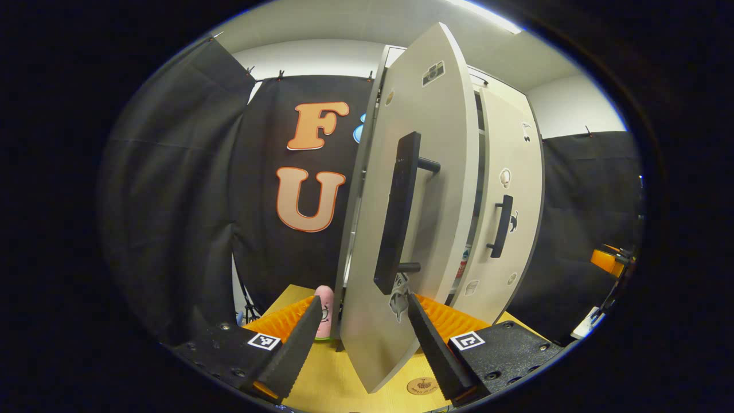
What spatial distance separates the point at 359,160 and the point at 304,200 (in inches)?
18.22

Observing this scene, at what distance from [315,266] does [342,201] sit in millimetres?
342

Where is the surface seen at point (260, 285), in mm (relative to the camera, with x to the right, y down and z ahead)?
(-515, 418, 712)

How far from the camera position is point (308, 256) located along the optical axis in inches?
29.06

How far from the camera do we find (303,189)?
725 millimetres

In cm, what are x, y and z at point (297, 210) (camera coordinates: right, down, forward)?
(-28.4, 0.1, 72.6)

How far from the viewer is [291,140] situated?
721mm

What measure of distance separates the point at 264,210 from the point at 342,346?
2.191 ft

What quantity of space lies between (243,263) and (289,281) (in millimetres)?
238

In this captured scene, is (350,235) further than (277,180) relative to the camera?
No

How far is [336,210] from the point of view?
734mm

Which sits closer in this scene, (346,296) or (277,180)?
(346,296)

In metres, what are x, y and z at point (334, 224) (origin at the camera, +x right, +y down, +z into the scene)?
(-0.128, 0.067, 0.735)

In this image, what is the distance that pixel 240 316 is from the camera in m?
0.730

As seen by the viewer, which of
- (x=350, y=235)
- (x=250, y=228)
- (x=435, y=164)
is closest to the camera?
(x=435, y=164)

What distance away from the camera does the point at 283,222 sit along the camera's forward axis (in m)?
0.725

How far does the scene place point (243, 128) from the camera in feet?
2.136

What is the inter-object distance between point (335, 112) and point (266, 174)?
1.485 ft

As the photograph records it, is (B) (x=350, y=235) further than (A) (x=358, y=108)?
No

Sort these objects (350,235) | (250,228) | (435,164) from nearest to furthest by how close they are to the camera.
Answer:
(435,164)
(350,235)
(250,228)

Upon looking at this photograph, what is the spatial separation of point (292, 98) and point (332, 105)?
0.234m

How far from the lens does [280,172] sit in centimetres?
71.5

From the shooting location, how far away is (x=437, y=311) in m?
0.104
